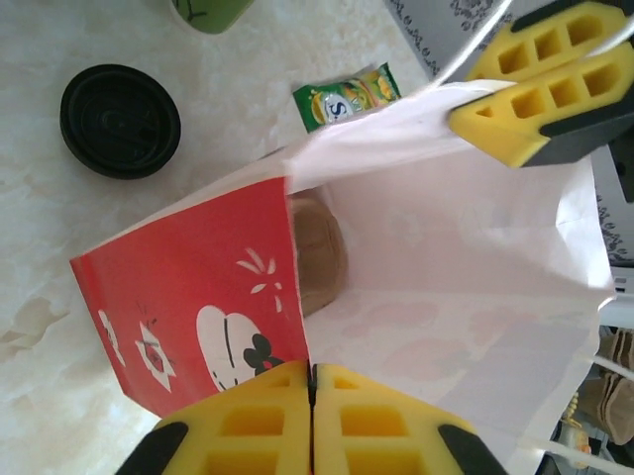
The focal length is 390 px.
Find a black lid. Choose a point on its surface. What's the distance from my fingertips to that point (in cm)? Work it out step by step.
Where the fingertips would meet: pixel (313, 382), depth: about 9.4 cm
Black lid: pixel (120, 121), depth: about 32.4 cm
Forward = object depth - fingertip depth = 32.4 - 9.4 = 23.0 cm
Right of the fingertips: about -16.0 cm
Down from the fingertips: about -13.5 cm
Total distance = sqrt(forward^2 + right^2 + down^2) = sqrt(23.0^2 + (-16.0)^2 + (-13.5)^2) = 31.1 cm
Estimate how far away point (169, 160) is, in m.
0.368
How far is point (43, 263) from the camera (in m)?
0.303
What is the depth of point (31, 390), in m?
0.289
